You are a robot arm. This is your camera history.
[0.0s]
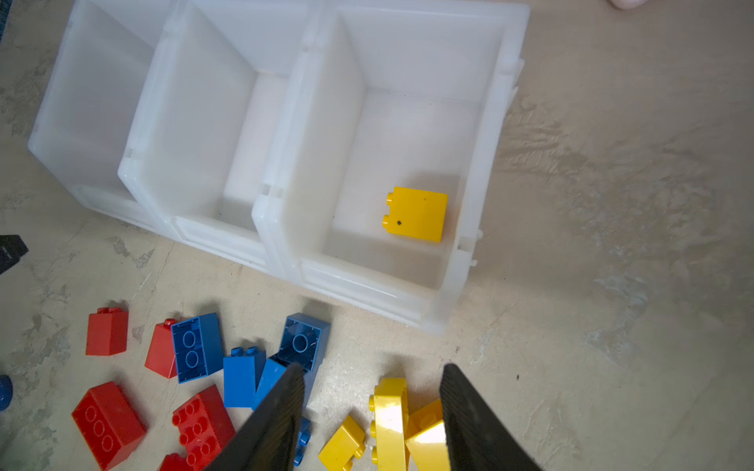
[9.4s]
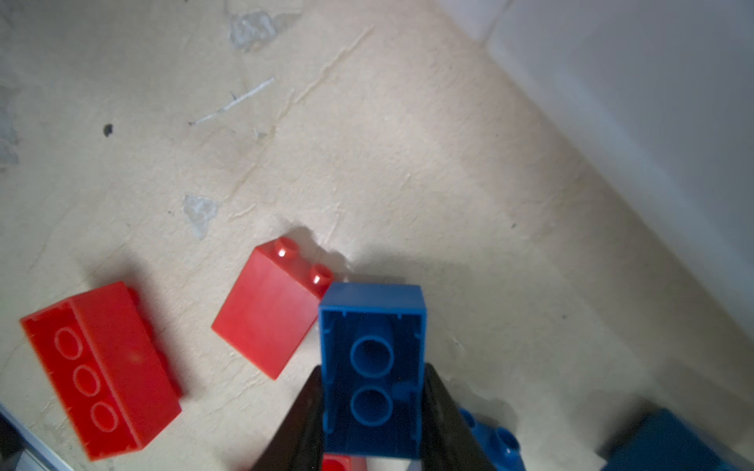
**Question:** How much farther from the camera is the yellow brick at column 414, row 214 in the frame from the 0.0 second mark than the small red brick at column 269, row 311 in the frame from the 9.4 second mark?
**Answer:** 0.089m.

